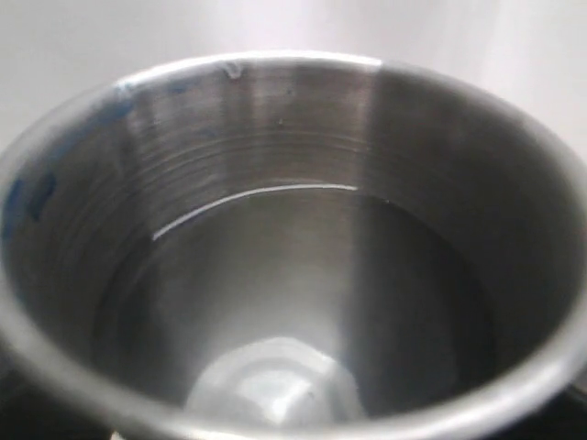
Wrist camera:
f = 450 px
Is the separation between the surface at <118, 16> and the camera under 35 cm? Yep
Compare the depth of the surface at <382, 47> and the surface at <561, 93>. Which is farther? surface at <561, 93>
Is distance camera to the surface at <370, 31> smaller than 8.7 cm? Nope
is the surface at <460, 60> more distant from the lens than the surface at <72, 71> Yep
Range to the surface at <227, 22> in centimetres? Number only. 16.5
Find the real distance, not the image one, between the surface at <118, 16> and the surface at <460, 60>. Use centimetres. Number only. 14.1
